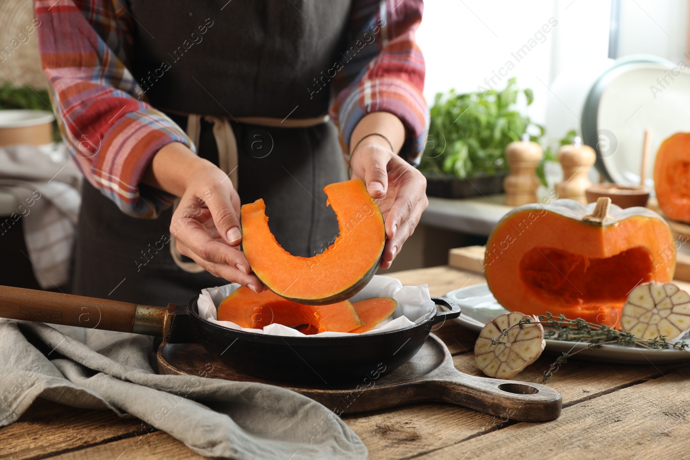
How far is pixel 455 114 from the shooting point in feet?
7.95

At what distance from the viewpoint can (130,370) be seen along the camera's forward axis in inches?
28.1

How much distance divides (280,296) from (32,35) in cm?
290

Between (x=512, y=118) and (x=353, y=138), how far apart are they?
4.70 ft

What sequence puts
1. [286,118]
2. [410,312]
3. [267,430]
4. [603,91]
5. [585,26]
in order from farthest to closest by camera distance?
[585,26], [603,91], [286,118], [410,312], [267,430]

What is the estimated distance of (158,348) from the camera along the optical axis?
80cm

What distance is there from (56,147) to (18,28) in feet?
2.35

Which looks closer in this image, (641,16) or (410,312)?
(410,312)

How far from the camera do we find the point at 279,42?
114 cm

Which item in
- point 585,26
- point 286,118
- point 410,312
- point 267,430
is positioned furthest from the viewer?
point 585,26

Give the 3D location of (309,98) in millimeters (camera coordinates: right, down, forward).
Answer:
(-72, -268, 1224)

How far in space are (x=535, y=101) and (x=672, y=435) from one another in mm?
2428

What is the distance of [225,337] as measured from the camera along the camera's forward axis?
2.27ft

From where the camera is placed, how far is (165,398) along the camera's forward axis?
2.10 ft

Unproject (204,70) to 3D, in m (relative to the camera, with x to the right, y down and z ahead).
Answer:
(-0.27, -0.30, 1.14)

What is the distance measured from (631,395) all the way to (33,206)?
6.79 ft

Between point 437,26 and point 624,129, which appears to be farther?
point 437,26

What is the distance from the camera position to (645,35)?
7.38 ft

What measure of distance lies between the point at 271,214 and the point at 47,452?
717mm

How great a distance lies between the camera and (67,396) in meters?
0.67

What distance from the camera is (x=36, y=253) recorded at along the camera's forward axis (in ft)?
7.13

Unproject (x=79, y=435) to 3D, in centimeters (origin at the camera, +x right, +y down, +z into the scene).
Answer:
(-28, 22, 64)

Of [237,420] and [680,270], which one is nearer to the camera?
[237,420]
